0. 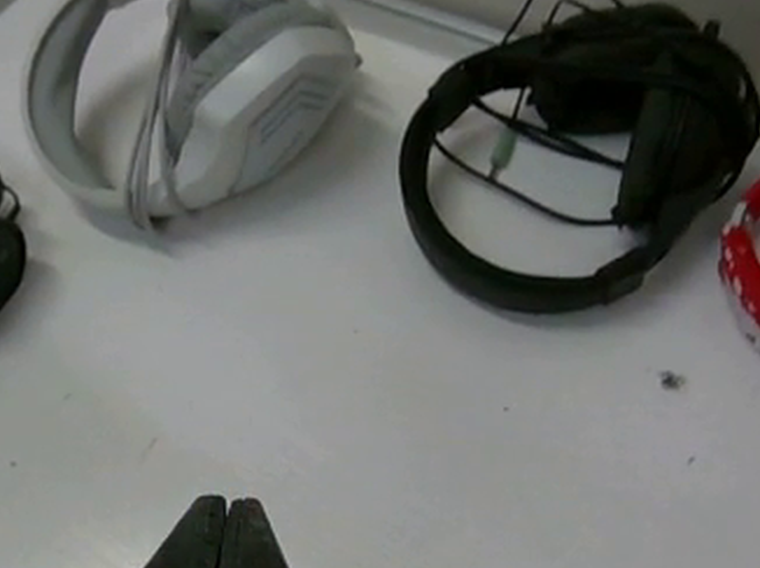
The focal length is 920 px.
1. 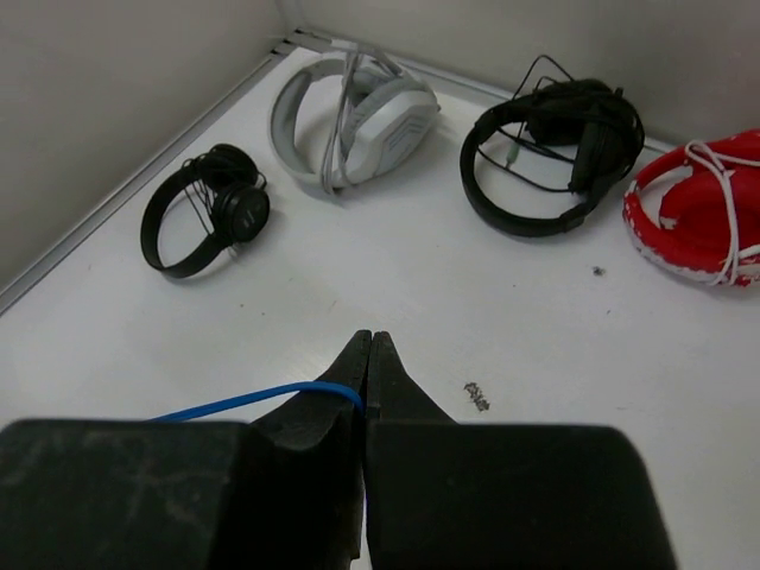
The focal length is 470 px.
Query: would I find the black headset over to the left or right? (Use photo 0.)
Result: right
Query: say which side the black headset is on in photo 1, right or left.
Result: right
